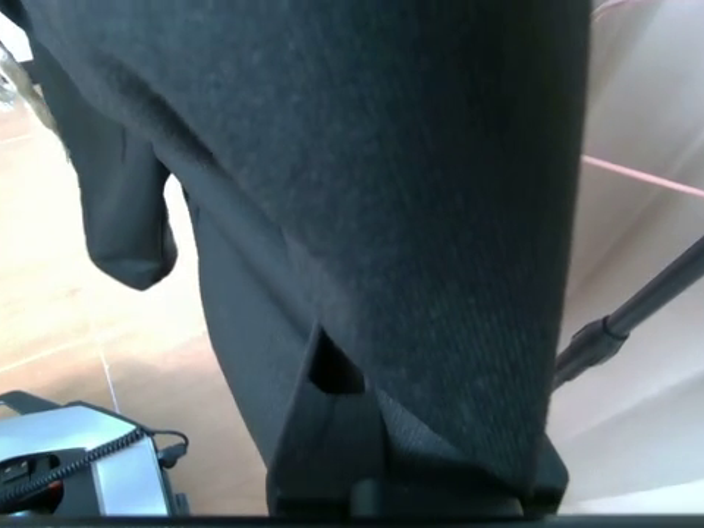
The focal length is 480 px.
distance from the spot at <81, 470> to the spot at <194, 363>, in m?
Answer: 0.4 m.
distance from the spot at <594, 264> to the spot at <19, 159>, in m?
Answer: 1.7 m.
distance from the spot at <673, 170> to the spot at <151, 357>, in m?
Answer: 1.2 m.
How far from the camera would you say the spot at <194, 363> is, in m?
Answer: 1.2 m.
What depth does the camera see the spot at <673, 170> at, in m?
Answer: 0.6 m.
